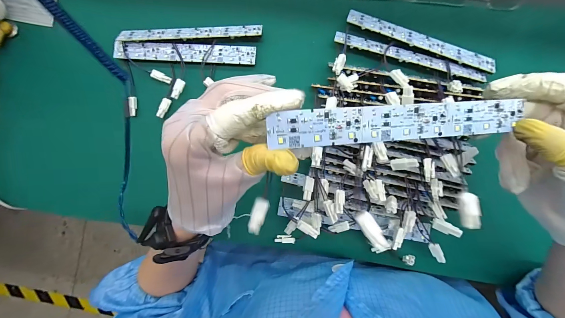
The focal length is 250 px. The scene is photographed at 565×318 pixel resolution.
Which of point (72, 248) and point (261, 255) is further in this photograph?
point (72, 248)

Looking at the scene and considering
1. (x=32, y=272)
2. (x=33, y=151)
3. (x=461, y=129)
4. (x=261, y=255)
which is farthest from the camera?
(x=32, y=272)

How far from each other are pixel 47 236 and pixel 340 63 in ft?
4.722

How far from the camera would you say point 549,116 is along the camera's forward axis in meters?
0.189

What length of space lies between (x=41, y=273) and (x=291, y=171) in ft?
5.130

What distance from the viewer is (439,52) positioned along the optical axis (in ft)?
1.016

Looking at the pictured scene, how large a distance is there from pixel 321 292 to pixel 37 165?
0.514m

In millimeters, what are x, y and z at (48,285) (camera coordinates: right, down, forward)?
(-1095, 590, 1157)

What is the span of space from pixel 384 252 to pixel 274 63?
0.286 m

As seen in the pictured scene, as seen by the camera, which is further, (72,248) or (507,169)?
(72,248)

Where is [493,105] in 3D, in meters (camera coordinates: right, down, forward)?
(0.152, -0.039, 0.179)

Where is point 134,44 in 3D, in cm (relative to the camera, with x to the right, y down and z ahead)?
(-20.3, -15.7, 34.0)

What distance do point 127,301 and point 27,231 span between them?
3.926 ft

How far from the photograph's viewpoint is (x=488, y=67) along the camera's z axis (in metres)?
0.308

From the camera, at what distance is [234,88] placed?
0.174 metres

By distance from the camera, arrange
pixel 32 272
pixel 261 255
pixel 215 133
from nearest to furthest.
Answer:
pixel 215 133
pixel 261 255
pixel 32 272

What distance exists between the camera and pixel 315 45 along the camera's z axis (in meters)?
0.331

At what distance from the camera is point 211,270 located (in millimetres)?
333

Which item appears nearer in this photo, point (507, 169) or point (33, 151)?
point (507, 169)

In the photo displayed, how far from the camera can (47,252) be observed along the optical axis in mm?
1108

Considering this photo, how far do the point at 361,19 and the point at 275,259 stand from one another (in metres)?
0.340

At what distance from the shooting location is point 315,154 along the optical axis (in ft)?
0.841

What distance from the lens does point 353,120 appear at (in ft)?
0.537
